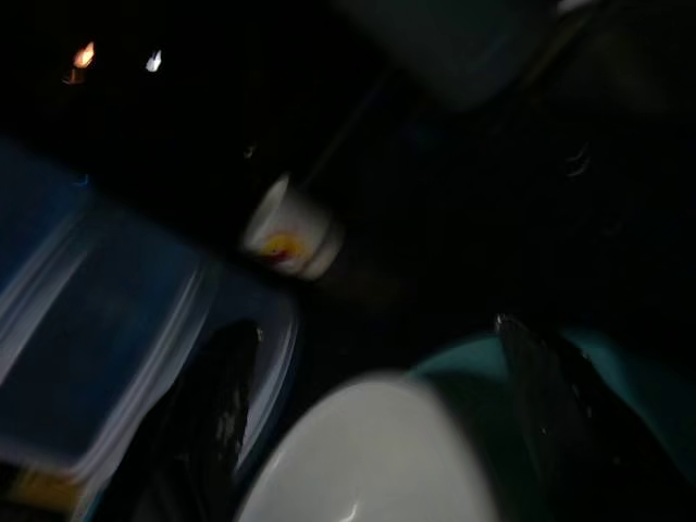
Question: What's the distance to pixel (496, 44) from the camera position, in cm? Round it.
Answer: 33 cm from the camera.

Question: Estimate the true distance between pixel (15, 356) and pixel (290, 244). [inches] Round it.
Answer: Somewhere around 9 in.

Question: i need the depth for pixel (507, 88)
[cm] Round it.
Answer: About 35 cm.

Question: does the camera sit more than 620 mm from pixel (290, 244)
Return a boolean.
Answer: False

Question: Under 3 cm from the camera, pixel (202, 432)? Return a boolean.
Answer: False

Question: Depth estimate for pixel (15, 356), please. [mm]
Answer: It's about 311 mm away.

